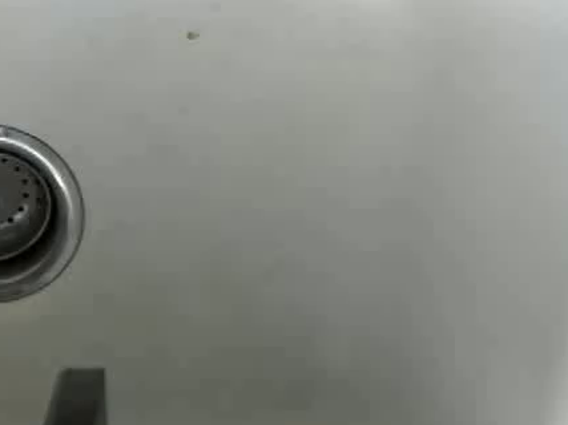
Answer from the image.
Check: the spot at 414,330 nearer than 200 centimetres to camera? Yes or no?
Answer:
Yes
What depth would a depth sensor at the camera report for the spot at 28,215? Tell me briefly.
Answer:
Roughly 58.9 centimetres.
Find the depth of the spot at 338,141. Answer in a sentence.
Answer:
The depth is 62.0 centimetres.
What is the distance between the camera and the spot at 9,395? Tell me briefly.
Answer:
61.3 centimetres or so.
Find the distance between the spot at 132,249 and the spot at 150,69. Tell me briefly.
Answer:
About 11.3 centimetres.
Checking: how far is the spot at 116,303 from the spot at 414,330? Tell me briefly.
Answer:
Close to 19.5 centimetres.
I want to know how far the spot at 116,303 is from the camera. Tell me briefly.
Answer:
Depth: 61.7 centimetres.
